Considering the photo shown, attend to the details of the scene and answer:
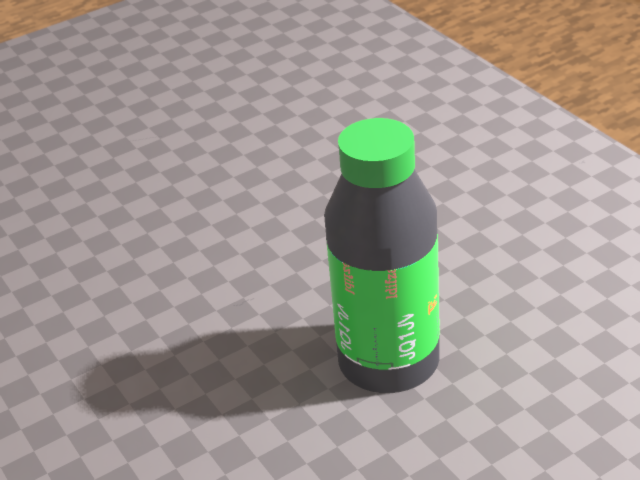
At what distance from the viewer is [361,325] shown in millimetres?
495

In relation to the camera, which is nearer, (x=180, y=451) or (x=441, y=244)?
(x=180, y=451)

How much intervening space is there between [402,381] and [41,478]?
0.16m

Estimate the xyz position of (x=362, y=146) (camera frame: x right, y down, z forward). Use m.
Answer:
(0.017, -0.037, 0.457)

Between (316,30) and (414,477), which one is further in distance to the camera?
(316,30)

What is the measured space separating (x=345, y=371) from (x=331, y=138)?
19.3 cm

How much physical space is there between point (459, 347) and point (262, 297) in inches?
4.02

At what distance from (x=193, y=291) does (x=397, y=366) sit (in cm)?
12.6

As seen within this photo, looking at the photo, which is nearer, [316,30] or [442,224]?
[442,224]

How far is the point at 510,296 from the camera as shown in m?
0.56

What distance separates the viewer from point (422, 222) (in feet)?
1.54

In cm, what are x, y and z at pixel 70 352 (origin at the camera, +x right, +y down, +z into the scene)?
(-11.8, 5.3, 55.4)

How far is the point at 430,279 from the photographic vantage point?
1.602ft

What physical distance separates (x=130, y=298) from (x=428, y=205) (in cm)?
18.0

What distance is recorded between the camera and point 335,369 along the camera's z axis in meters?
0.53

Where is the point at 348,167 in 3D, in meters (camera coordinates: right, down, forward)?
(0.011, -0.028, 0.457)

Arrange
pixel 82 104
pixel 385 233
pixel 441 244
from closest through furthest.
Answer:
pixel 385 233, pixel 441 244, pixel 82 104

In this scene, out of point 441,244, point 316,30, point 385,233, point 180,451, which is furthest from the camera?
point 316,30

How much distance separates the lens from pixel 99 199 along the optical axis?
0.65 m

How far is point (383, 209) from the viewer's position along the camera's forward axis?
0.46m

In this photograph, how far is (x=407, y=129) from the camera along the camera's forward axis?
46.3cm

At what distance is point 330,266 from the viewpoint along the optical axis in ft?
1.61

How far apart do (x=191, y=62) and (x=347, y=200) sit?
12.73 inches
